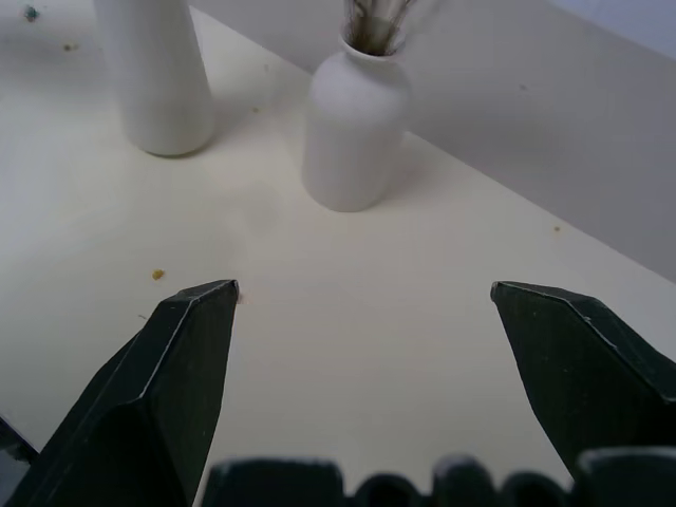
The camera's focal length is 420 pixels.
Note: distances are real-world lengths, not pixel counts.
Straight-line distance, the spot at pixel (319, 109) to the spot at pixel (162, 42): 12.0 centimetres.
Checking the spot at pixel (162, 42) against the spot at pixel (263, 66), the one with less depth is the spot at pixel (162, 42).
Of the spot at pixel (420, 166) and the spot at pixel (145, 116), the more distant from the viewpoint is the spot at pixel (420, 166).
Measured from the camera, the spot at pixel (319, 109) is 29.1 centimetres away.
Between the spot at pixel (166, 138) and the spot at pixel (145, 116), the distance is 2.5 centimetres.
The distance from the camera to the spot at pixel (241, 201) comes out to 36.1 centimetres.
